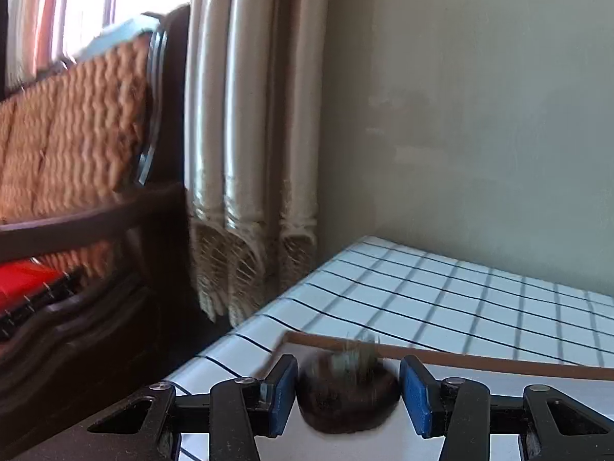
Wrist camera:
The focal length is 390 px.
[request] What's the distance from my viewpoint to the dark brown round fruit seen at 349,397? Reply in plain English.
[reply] The dark brown round fruit seen at 349,397 is at a depth of 12.3 cm.
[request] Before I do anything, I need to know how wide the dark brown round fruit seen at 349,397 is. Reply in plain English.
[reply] In reality, the dark brown round fruit seen at 349,397 is 3.5 cm wide.
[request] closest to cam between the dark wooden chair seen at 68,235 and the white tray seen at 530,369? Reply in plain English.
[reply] The nearer to the camera, of the dark wooden chair seen at 68,235 and the white tray seen at 530,369, is the white tray.
